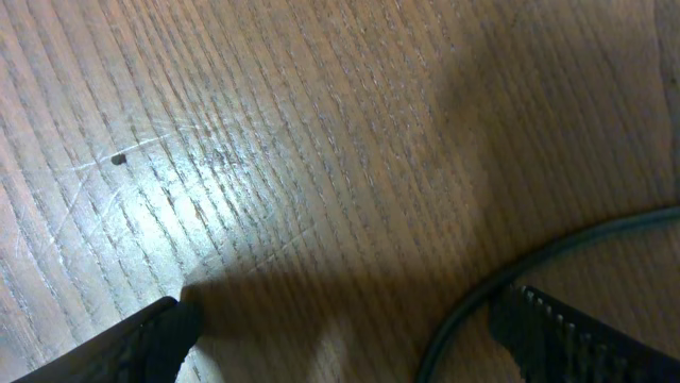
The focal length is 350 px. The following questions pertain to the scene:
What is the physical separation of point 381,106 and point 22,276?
11.2 centimetres

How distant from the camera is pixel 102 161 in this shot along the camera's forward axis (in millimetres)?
95

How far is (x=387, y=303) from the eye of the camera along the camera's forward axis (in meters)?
0.097

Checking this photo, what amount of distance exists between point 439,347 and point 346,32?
0.091 metres

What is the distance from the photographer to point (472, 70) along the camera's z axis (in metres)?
0.092

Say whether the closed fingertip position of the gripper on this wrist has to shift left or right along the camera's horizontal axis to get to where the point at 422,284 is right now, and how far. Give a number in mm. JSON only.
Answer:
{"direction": "right", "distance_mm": 23}

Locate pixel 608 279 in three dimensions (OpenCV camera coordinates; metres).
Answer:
(0.075, 0.025, 0.096)

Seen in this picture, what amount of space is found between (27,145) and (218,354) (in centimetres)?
7.9

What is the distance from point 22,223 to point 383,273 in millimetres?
102

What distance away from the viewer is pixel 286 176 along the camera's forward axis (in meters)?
0.095

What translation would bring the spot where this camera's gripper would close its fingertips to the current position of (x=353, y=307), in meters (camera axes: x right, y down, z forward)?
(0.004, -0.001, 0.002)

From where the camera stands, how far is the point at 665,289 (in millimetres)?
96

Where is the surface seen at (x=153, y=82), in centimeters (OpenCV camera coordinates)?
(-5.1, -3.0, 9.3)

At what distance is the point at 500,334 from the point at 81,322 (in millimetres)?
120

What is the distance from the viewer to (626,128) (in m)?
0.093

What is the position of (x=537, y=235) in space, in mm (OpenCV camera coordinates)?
(54, 12, 95)

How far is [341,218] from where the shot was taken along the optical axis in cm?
9.5

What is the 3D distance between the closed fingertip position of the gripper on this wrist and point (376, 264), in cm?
1.7

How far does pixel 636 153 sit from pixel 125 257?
14.5cm

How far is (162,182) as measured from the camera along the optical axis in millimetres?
95

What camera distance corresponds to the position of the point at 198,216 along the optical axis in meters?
0.095
